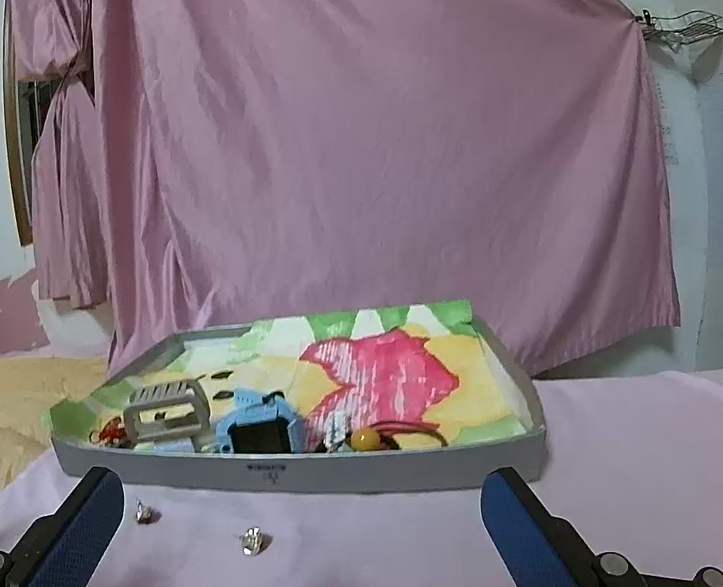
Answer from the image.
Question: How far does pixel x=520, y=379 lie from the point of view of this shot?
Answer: Roughly 29.7cm

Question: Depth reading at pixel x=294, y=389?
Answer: Roughly 37.6cm

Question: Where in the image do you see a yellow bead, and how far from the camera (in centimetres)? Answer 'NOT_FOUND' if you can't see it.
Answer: x=366, y=439, 24.9cm

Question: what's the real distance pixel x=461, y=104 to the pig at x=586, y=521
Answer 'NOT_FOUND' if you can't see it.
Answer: NOT_FOUND

